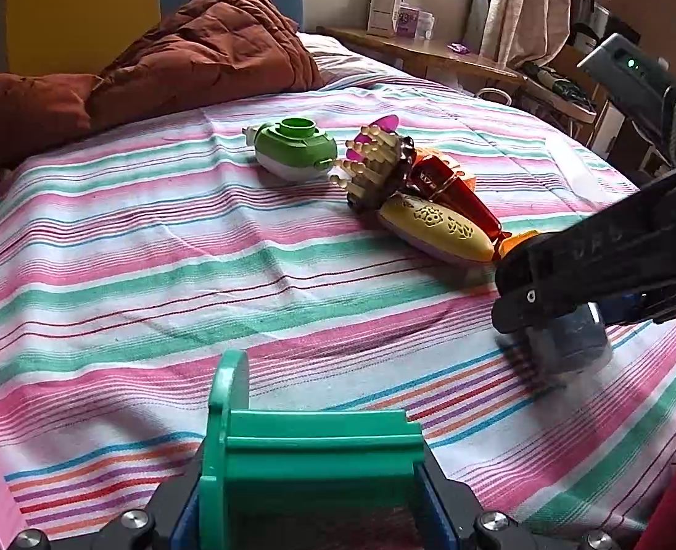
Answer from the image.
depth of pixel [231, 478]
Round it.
0.08 m
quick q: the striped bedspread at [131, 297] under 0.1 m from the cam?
no
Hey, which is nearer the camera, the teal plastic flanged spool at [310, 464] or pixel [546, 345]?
the teal plastic flanged spool at [310, 464]
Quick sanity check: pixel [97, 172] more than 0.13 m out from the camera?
yes
